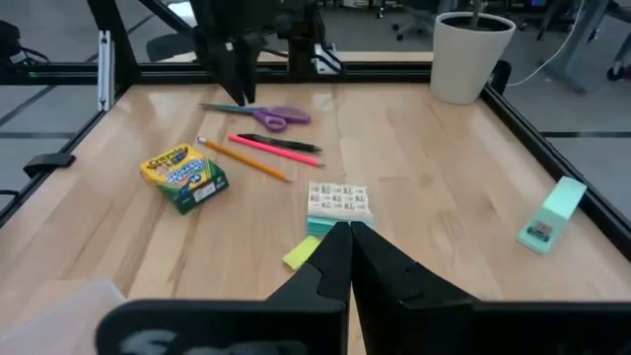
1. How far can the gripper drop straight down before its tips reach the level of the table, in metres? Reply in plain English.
The tool tip's height over the table is 0.208 m.
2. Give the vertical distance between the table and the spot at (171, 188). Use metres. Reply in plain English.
The spot at (171, 188) is 0.026 m above the table.
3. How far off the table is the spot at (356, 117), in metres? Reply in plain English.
Relative to the table, the height of the spot at (356, 117) is 0.000 m.
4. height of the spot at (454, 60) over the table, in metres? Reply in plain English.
Relative to the table, the height of the spot at (454, 60) is 0.082 m.
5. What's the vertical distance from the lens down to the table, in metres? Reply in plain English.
The camera is 0.294 m above the table.
